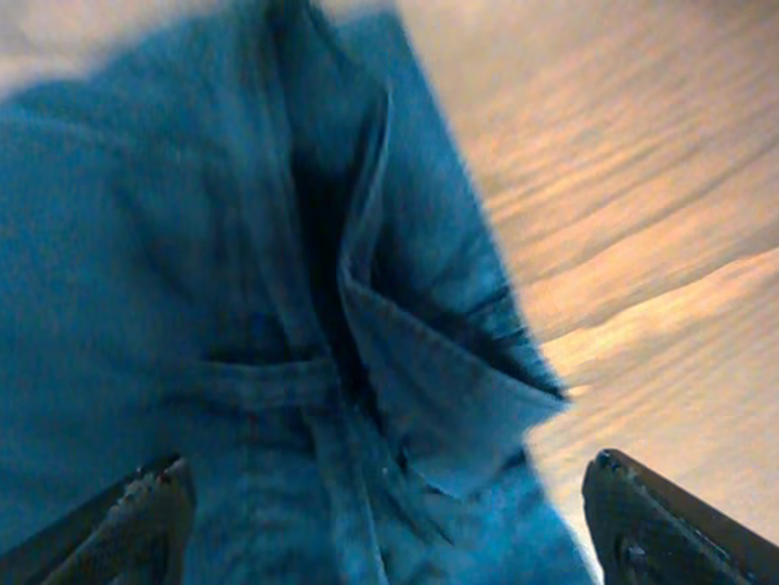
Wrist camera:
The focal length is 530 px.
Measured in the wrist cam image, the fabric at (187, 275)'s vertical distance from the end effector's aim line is 0.012 m up.
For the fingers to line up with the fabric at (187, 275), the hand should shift 0.057 m left.
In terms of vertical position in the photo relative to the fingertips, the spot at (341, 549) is further down.
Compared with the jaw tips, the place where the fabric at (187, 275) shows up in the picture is higher.
